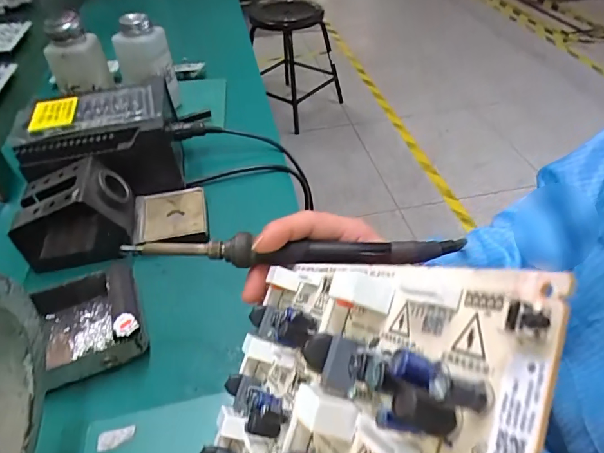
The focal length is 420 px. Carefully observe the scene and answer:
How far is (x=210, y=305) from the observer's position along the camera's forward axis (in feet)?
1.154

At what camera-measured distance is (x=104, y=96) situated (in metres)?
0.431

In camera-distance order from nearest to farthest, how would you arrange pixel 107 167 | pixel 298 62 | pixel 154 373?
pixel 154 373
pixel 107 167
pixel 298 62

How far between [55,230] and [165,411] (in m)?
0.233

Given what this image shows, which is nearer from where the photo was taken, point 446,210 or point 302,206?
point 302,206

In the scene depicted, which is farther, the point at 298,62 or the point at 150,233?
the point at 298,62

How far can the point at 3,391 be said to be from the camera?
0.780ft

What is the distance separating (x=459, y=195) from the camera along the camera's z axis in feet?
5.078

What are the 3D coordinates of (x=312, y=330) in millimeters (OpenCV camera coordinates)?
(5, 48, 192)

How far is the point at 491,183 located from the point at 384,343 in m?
1.670

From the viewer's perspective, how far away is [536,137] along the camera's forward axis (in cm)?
176.4

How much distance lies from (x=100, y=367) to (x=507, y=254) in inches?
12.62

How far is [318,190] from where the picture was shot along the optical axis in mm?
1508

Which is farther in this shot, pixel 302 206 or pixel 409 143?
pixel 409 143

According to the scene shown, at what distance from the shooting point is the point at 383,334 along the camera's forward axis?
0.459 feet

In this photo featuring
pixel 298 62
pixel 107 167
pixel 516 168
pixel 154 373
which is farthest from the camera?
pixel 298 62

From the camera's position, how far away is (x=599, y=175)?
32.1 cm

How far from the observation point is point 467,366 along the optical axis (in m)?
0.102

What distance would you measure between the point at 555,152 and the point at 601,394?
1769 mm

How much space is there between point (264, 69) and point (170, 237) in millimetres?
1827

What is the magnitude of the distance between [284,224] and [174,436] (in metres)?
0.161

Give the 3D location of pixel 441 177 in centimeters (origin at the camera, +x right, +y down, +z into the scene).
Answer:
(54.4, -19.0, 162.8)

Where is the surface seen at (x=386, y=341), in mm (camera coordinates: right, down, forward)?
(28, 38, 137)
